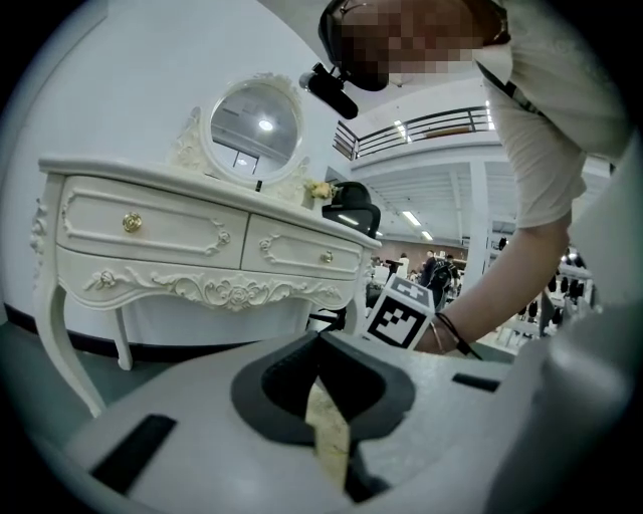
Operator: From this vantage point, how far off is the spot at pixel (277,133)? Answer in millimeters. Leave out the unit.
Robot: 663
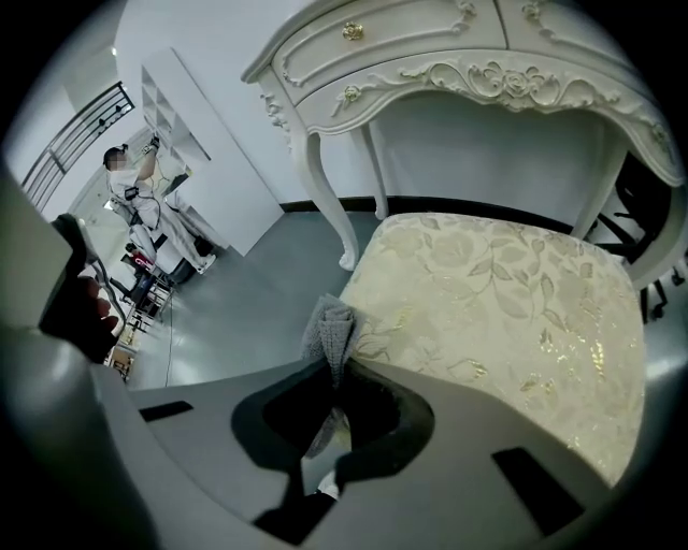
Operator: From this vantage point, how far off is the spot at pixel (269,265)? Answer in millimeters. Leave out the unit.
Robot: 1069
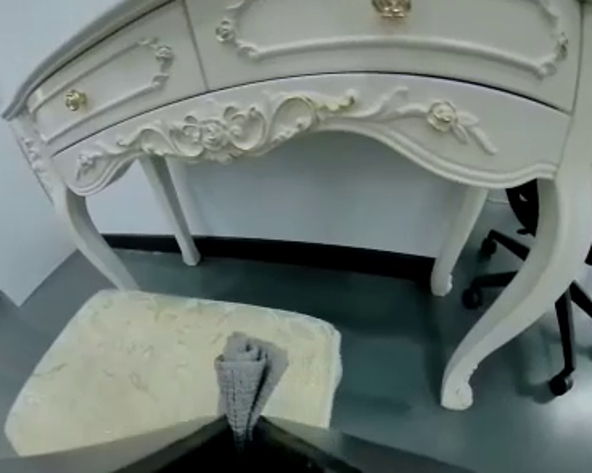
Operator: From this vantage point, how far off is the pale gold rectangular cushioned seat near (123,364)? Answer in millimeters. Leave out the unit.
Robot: 172
